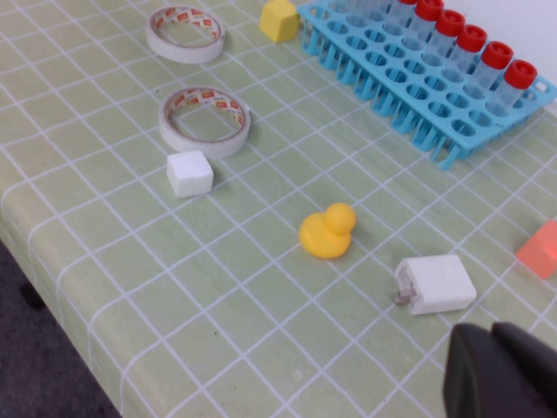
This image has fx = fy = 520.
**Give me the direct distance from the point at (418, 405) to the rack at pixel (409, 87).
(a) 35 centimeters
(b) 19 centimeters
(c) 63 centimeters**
a

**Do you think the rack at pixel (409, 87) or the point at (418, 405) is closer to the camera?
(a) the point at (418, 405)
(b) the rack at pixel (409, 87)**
a

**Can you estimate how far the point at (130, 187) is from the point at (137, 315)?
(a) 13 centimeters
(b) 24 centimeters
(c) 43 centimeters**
a

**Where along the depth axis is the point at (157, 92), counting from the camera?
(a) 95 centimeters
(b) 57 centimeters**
b

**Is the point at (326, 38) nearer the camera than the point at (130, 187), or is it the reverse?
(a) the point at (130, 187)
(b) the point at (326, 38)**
a

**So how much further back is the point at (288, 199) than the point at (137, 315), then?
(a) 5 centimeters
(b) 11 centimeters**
b

